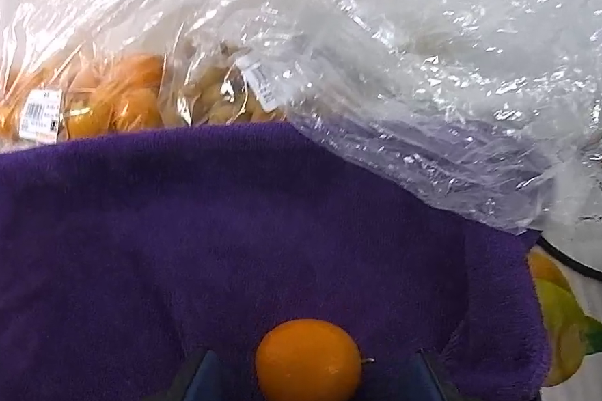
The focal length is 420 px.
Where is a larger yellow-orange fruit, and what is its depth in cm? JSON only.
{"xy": [306, 362], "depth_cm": 12.1}
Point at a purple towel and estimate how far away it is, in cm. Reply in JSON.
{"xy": [90, 263], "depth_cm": 18.2}
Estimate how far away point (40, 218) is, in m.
0.202
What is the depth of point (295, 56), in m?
0.188
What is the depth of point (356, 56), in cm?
18.2
